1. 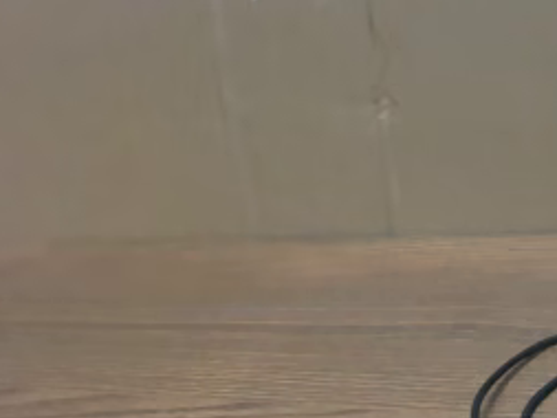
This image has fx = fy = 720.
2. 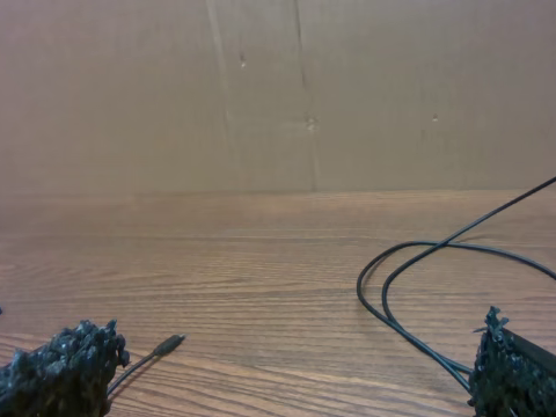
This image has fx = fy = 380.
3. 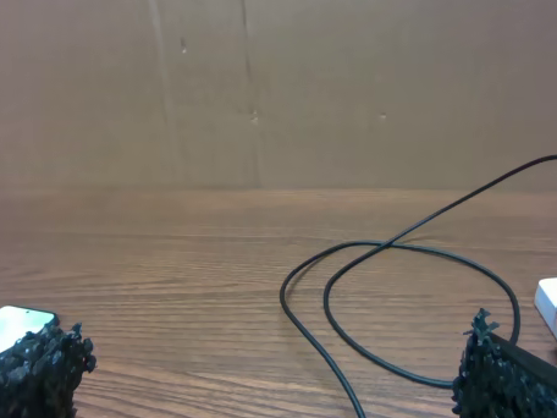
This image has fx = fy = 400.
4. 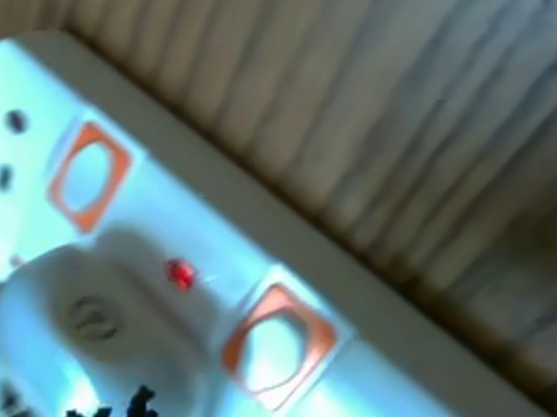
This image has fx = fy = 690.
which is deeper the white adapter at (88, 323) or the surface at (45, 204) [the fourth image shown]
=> The surface at (45, 204)
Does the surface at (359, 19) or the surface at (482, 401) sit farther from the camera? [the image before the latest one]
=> The surface at (359, 19)
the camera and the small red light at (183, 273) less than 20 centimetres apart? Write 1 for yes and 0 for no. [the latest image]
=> 1
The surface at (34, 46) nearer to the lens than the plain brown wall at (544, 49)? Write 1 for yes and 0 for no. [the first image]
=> 0
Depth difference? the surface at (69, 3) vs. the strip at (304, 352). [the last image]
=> 3.5 centimetres
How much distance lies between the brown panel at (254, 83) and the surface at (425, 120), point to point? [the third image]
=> 25.5 centimetres
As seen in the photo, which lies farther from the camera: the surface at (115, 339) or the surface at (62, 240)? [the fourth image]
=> The surface at (62, 240)
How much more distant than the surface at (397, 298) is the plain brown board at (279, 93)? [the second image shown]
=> 23.3 centimetres
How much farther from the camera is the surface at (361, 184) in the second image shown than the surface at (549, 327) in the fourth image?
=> 49.6 centimetres
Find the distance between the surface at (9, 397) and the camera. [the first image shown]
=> 50.9 centimetres
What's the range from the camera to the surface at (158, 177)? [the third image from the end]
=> 75.5 centimetres
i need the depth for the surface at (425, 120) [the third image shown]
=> 56.8 centimetres
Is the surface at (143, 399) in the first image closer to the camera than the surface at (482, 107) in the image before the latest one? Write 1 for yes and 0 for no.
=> 1
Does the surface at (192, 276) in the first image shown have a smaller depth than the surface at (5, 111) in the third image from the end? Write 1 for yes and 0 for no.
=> 1
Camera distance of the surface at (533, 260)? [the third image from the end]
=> 39.3 centimetres
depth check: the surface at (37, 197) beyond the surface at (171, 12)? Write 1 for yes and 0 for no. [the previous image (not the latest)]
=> 1
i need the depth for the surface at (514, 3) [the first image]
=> 55.0 centimetres
